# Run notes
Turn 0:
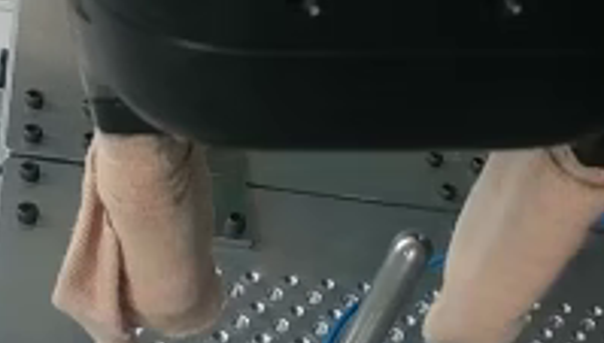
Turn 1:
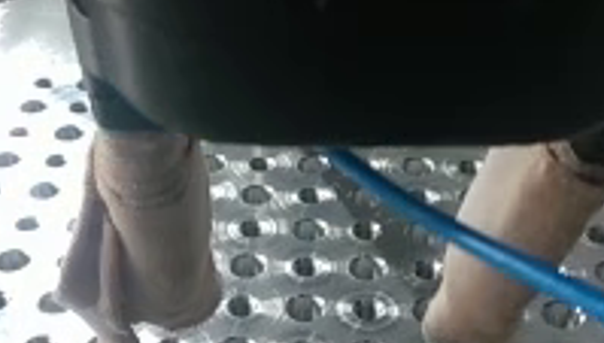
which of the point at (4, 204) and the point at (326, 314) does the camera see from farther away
The point at (4, 204)
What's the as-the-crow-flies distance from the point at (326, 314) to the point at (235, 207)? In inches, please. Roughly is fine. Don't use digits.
Two inches
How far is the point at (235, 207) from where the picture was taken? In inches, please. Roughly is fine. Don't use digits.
Nine inches
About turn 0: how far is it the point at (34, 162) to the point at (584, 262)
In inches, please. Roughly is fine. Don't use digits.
Thirteen inches
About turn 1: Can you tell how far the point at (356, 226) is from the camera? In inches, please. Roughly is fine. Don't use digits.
Nine inches
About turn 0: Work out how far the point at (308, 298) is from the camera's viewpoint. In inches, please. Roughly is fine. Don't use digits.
Eighteen inches
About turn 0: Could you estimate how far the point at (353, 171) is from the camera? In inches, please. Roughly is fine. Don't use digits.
Twenty-one inches
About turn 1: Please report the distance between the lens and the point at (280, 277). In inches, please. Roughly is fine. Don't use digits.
Eight inches
